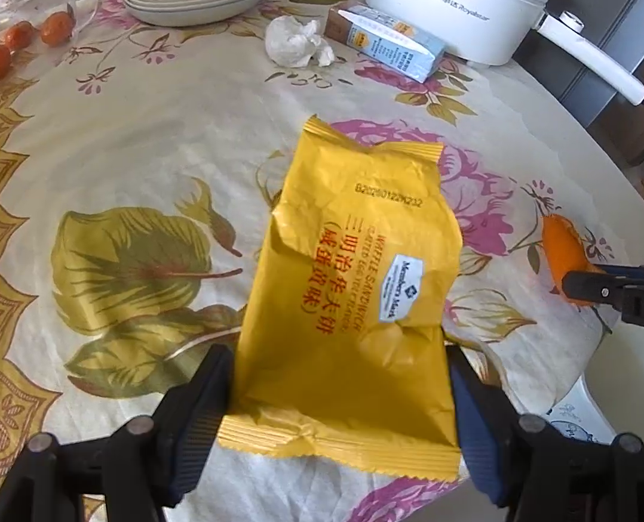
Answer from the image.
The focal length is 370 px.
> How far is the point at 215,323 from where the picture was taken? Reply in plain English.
The camera is 185mm from the point at 215,323.
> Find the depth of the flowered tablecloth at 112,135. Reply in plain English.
It's 228mm away.
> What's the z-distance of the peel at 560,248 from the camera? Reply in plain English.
Roughly 215mm.
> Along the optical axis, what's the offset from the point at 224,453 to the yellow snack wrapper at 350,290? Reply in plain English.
About -44mm.
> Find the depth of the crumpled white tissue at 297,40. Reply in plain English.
It's roughly 264mm from the lens.
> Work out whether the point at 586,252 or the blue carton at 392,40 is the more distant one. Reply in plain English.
The blue carton at 392,40 sits farther back.
